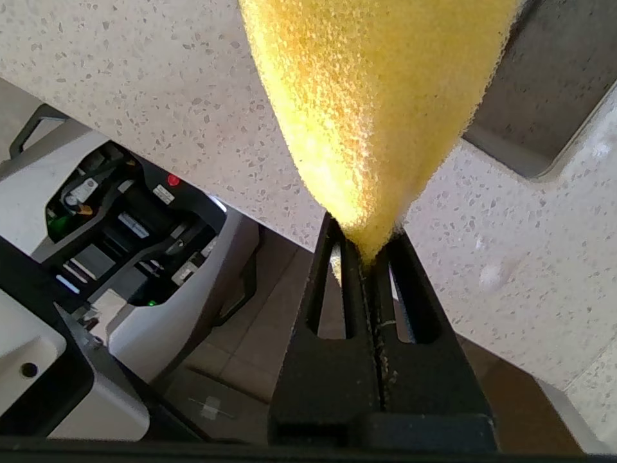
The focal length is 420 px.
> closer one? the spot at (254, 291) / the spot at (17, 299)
The spot at (17, 299)
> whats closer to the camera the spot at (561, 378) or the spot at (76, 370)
The spot at (561, 378)
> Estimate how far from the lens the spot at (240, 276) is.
990 millimeters
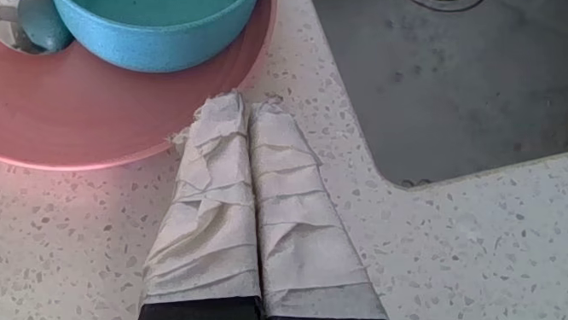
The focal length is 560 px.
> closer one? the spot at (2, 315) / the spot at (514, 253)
The spot at (2, 315)
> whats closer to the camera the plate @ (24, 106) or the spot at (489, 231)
The plate @ (24, 106)
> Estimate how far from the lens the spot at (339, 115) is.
309 millimeters
